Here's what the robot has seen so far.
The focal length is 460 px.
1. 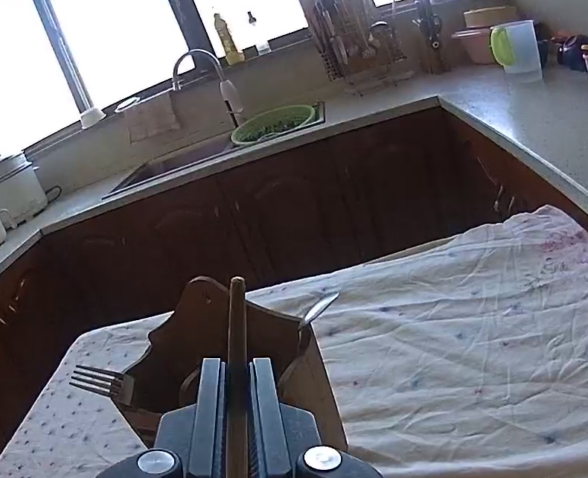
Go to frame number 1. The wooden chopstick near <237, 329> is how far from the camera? About 13 centimeters
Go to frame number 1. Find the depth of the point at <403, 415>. About 38 centimeters
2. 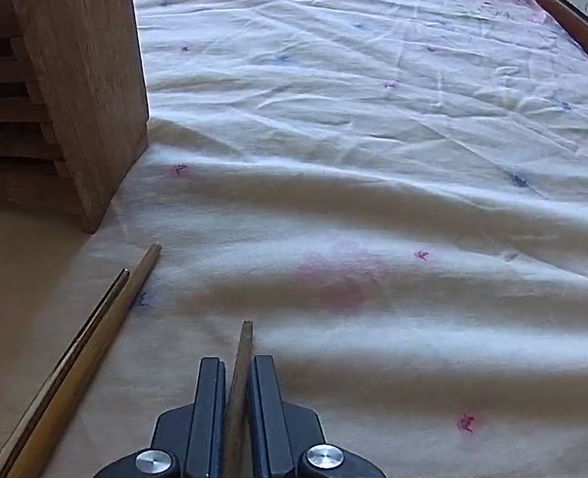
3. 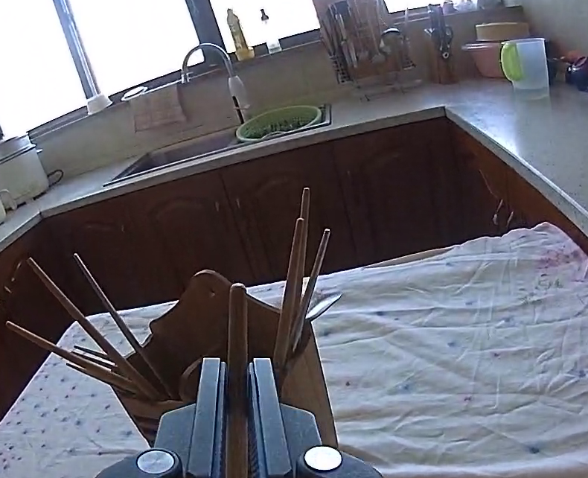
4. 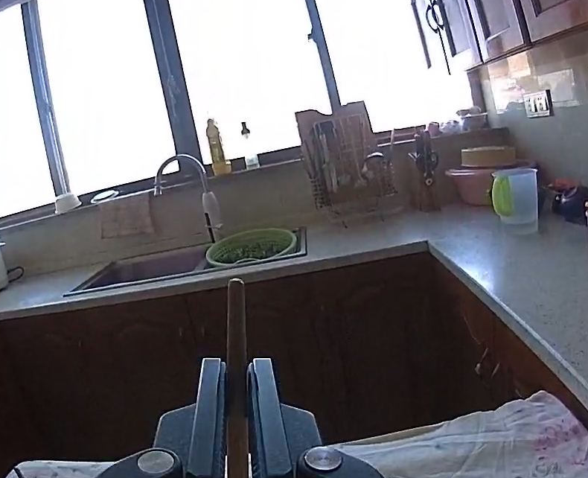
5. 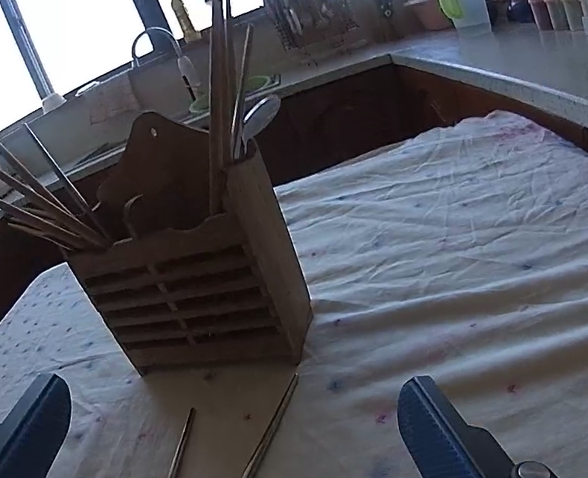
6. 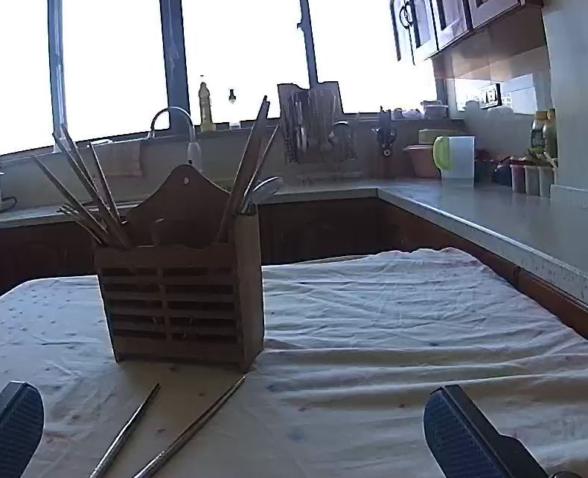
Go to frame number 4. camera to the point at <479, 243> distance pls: About 111 centimeters
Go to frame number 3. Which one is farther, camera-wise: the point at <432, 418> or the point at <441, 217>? The point at <441, 217>
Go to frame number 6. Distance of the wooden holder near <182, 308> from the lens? About 40 centimeters
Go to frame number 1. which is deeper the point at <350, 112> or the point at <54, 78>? The point at <54, 78>
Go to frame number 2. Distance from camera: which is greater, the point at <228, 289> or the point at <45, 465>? The point at <228, 289>
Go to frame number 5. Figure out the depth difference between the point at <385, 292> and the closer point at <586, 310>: About 10 centimeters
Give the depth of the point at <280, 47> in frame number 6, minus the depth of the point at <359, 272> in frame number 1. 151 centimeters
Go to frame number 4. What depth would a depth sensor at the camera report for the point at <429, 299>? About 128 centimeters
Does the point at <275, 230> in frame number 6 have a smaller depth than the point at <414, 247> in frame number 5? No
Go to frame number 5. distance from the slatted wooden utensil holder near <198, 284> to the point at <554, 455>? About 23 centimeters
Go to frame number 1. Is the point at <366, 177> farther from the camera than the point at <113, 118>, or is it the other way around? The point at <113, 118>
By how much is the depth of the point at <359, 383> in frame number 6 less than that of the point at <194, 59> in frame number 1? 145 centimeters
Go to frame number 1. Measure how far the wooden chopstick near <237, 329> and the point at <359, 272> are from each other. About 48 centimeters
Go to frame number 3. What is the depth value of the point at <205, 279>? About 33 centimeters
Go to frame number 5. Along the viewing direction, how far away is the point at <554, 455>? About 18 centimeters
